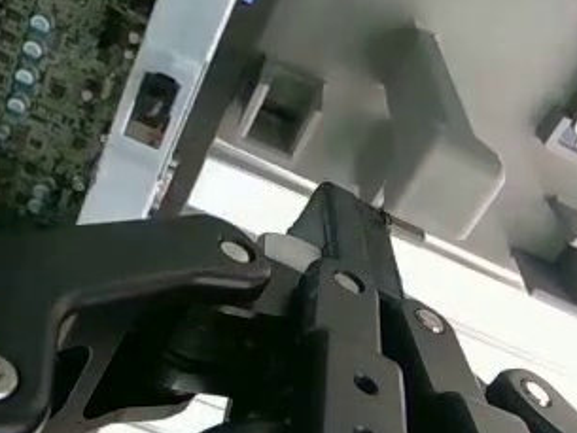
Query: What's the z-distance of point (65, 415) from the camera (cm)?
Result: Relative to the camera, point (65, 415) sits at a depth of 9.7 cm.
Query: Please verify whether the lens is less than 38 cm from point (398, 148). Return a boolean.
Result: True
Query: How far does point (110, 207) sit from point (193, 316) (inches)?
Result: The distance separating point (193, 316) and point (110, 207) is roughly 4.2 in.
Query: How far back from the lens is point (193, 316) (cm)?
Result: In this image, the depth of point (193, 316) is roughly 10.6 cm.
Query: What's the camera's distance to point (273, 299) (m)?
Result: In this image, the depth of point (273, 299) is roughly 0.114 m.
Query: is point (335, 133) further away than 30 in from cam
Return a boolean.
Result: False
